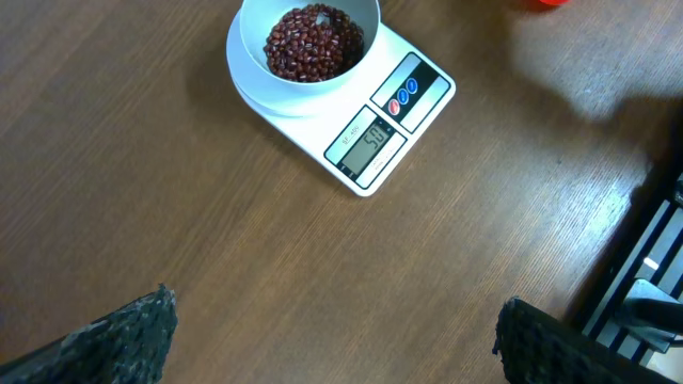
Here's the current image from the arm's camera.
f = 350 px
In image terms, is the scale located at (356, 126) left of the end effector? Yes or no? no
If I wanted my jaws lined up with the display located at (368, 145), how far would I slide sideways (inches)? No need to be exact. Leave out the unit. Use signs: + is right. 1
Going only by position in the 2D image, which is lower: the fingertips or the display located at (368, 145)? the fingertips
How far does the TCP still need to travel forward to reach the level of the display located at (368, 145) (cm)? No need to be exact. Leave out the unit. 26
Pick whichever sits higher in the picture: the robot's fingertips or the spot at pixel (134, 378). the robot's fingertips
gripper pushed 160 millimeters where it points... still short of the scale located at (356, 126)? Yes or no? yes
